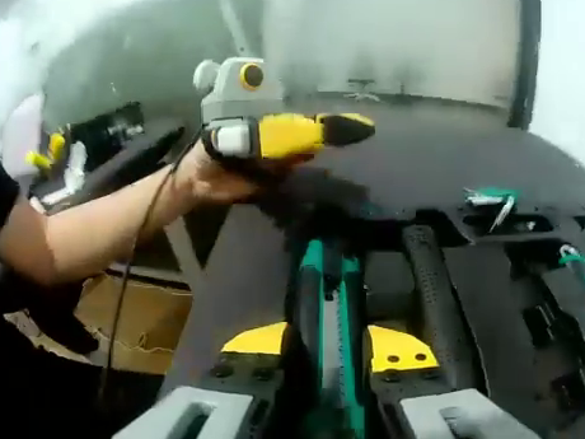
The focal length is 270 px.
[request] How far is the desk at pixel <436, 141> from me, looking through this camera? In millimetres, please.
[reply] Measured from the camera, the desk at pixel <436, 141> is 426 millimetres away.
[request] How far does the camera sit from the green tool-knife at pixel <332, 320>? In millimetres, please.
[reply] The green tool-knife at pixel <332, 320> is at a depth of 132 millimetres.
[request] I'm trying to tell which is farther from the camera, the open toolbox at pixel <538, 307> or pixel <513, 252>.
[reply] For the open toolbox at pixel <538, 307> versus pixel <513, 252>, the deeper object is pixel <513, 252>.
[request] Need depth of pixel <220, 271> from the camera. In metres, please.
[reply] The depth of pixel <220, 271> is 0.211 metres.
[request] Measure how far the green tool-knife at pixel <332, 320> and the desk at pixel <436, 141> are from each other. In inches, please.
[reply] The desk at pixel <436, 141> lies at a distance from the green tool-knife at pixel <332, 320> of about 16.8 inches.
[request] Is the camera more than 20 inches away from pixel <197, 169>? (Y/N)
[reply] N
